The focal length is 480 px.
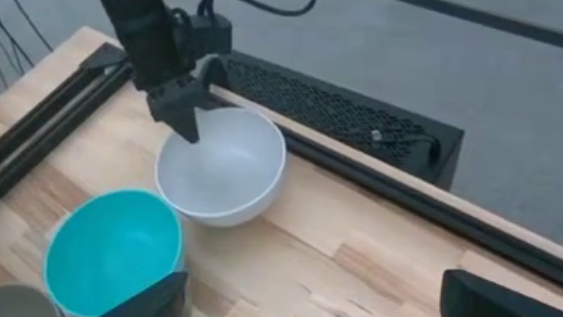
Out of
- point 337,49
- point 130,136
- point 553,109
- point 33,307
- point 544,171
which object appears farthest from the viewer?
point 337,49

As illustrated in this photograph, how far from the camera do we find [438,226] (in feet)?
1.764

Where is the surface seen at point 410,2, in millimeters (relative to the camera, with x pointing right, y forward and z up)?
(556, 2180, 671)

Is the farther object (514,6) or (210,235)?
(514,6)

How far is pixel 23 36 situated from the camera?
8.284 feet

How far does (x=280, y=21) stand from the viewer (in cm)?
223.5

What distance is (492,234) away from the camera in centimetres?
51.2

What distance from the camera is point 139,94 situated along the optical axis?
75.0 cm

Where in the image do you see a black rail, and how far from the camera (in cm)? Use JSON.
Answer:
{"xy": [390, 194], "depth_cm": 56.3}

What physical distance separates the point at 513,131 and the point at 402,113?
876 millimetres

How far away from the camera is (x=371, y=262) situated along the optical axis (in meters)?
0.524

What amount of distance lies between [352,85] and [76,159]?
4.577 feet

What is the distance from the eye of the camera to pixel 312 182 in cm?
59.9

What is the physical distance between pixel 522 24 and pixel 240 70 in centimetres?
139.6

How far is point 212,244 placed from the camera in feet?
1.857

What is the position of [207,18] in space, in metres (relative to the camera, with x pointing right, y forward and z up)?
(-0.079, 0.531, 0.148)

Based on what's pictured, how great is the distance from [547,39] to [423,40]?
456 millimetres

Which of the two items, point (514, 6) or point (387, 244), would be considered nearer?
point (387, 244)
